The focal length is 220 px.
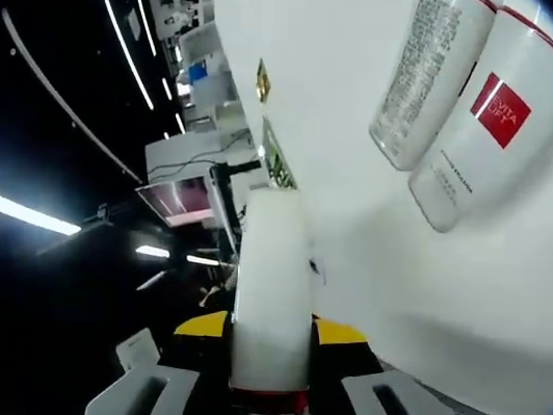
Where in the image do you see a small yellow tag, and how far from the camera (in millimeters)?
(260, 78), 330 millimeters

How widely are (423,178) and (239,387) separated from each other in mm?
107

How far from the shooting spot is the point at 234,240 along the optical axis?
54.4cm

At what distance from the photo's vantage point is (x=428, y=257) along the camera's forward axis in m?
0.101

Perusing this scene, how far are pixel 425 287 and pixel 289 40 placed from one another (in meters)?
0.251

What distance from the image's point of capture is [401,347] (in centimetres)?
13.0

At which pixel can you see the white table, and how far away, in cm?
(338, 92), 14.6 cm

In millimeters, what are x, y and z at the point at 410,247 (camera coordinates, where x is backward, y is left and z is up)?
(-116, -83, -23)

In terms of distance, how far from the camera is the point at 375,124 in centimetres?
8.5

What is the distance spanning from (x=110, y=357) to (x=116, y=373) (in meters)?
0.205

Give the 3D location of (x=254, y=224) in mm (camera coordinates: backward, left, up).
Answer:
(-122, 12, -9)

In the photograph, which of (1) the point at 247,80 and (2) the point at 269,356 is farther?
(1) the point at 247,80

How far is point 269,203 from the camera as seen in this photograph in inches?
5.22

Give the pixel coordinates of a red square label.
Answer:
[490,124]

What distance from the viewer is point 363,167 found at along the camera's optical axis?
14.9 centimetres

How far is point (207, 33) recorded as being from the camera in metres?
1.269

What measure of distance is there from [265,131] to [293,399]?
393 mm

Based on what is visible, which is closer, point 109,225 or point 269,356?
point 269,356

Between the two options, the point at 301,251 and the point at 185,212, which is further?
the point at 185,212

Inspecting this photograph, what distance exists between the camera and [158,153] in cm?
411.5
